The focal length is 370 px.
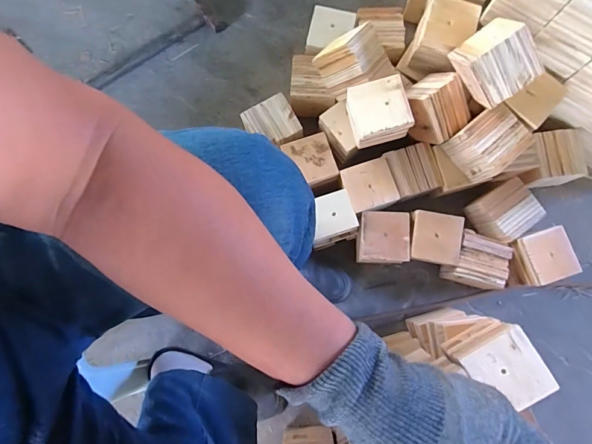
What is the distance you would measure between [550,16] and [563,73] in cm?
11.1

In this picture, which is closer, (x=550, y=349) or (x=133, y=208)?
(x=133, y=208)

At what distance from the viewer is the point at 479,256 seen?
0.695m

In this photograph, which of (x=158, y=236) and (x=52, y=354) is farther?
(x=52, y=354)

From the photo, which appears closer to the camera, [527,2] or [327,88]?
[527,2]

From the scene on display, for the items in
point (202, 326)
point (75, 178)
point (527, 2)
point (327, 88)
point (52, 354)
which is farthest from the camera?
point (327, 88)

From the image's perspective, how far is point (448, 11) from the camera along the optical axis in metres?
0.667

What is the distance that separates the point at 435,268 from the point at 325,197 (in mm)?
280

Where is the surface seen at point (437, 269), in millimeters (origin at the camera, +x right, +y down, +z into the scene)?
(292, 99, 768)

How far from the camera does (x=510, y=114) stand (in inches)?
25.20

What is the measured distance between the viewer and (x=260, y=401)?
0.689 m

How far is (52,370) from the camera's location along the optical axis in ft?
1.142

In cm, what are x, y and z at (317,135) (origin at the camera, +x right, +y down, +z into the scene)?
(4.1, -16.8, 72.3)

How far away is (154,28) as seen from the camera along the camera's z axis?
0.871 m

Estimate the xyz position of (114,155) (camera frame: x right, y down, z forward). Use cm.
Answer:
(-10.5, -3.9, 21.6)

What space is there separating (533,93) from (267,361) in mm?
671

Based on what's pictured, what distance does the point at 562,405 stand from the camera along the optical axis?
74.6cm

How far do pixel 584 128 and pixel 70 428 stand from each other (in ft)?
3.066

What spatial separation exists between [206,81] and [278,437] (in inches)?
30.06

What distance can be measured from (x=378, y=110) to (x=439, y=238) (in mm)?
262

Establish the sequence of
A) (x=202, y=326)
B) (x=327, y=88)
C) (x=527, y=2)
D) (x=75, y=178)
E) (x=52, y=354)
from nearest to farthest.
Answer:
(x=75, y=178) < (x=202, y=326) < (x=52, y=354) < (x=527, y=2) < (x=327, y=88)

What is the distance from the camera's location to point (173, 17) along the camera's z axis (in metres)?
0.871

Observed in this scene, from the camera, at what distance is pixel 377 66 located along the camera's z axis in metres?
0.683
